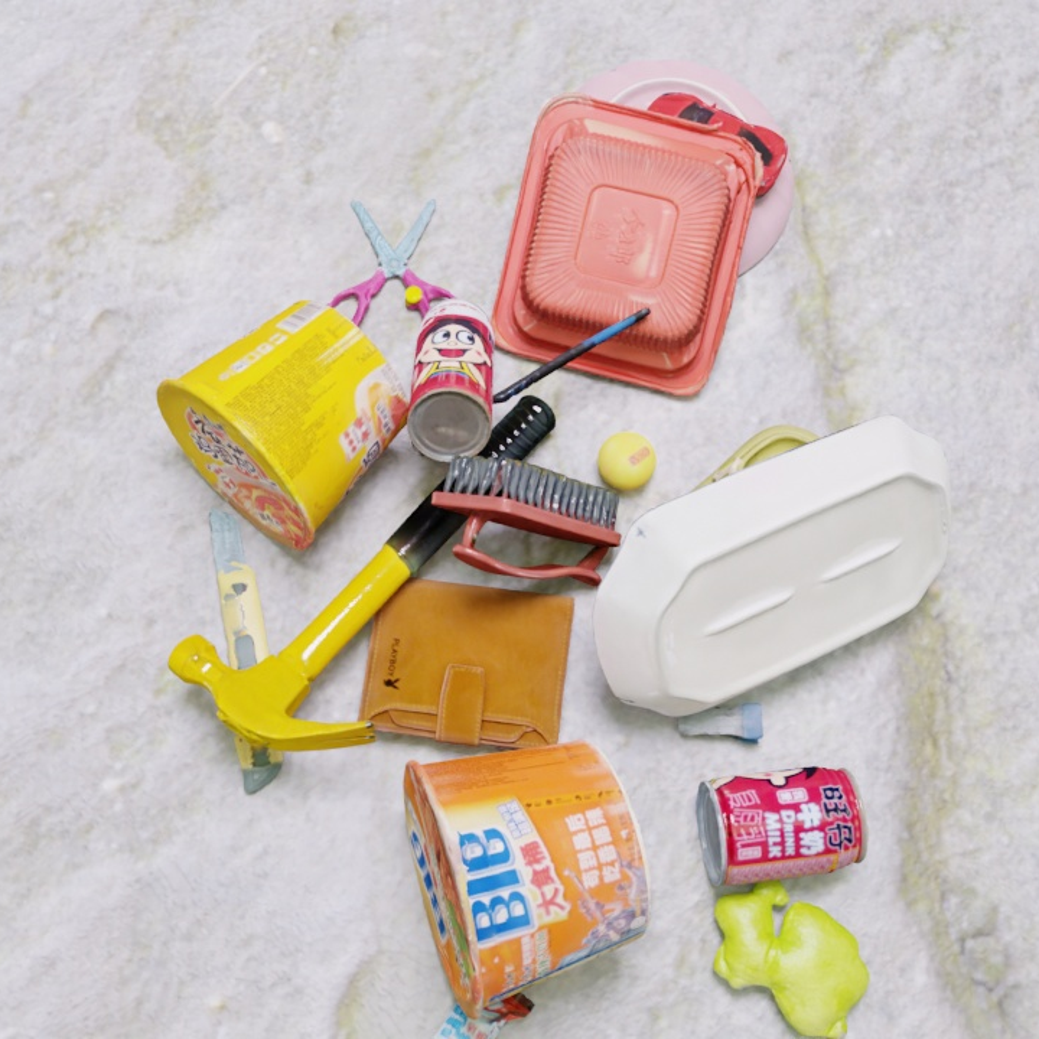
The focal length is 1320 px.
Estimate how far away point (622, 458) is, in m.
0.884
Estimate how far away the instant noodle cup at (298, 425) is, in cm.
85.4
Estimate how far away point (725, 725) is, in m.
0.856
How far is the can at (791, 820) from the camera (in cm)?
82.9
